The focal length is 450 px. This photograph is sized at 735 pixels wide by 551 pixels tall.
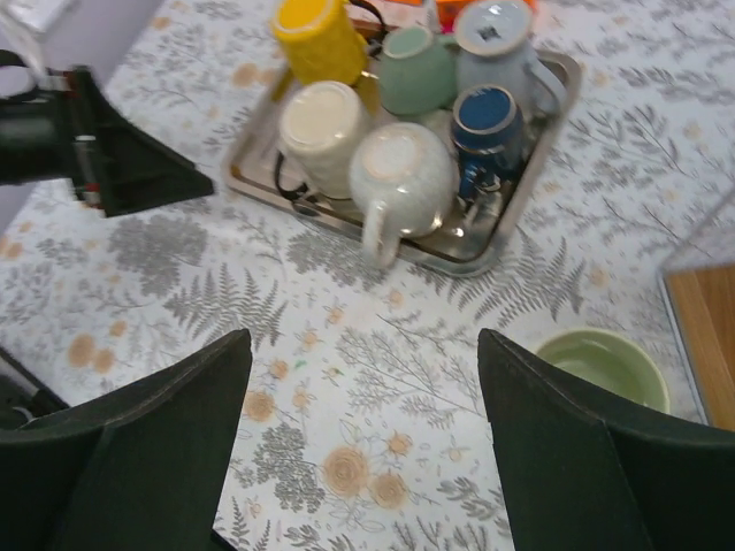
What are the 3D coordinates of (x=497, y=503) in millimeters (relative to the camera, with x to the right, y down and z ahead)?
(103, 180, 352)

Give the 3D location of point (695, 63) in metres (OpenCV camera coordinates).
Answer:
(0.309, -0.199, 0.423)

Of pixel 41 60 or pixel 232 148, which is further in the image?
pixel 232 148

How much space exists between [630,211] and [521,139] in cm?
11.5

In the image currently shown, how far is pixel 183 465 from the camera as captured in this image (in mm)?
95

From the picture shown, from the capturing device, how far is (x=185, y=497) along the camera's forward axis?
96 millimetres

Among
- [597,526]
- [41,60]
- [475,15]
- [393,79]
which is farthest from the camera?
[393,79]

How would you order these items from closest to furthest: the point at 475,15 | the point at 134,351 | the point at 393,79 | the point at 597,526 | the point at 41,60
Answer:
the point at 597,526, the point at 41,60, the point at 475,15, the point at 393,79, the point at 134,351

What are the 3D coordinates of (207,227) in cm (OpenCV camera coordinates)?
(-19.0, -5.7, 53.6)

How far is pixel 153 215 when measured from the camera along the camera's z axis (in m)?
0.570

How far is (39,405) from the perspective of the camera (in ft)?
1.711

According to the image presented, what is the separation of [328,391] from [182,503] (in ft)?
1.102

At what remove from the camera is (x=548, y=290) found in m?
0.395

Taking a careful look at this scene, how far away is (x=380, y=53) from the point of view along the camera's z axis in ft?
1.786

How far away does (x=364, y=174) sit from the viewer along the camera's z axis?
0.388 m

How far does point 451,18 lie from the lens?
1.683 ft

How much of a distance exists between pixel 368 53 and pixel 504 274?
32.5cm

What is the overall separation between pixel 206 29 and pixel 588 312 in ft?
2.119

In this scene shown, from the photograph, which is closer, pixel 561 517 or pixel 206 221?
pixel 561 517

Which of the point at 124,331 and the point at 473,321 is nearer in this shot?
the point at 473,321

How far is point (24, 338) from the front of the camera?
56.7 cm

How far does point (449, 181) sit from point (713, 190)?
22.5 centimetres

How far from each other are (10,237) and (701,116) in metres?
0.853
